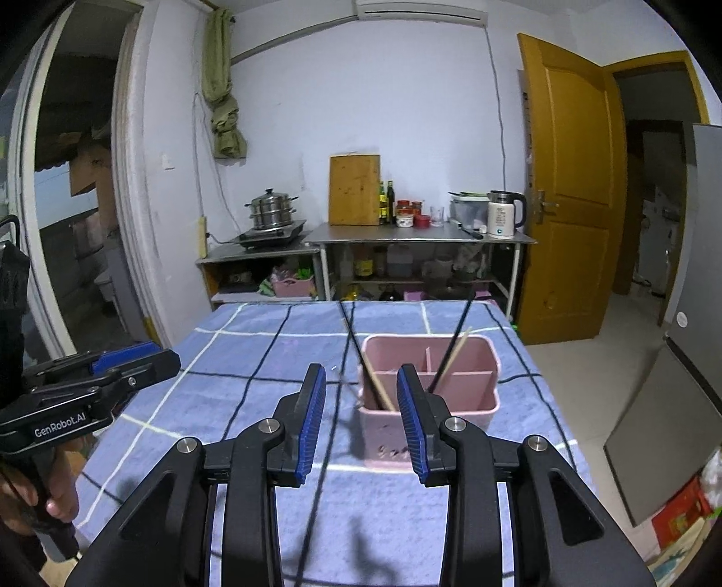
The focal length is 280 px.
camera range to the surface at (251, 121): 4.7 feet
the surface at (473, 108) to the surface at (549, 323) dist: 4.8 feet
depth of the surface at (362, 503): 0.8 feet
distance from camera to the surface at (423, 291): 5.3 feet
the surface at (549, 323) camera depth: 4.9 feet
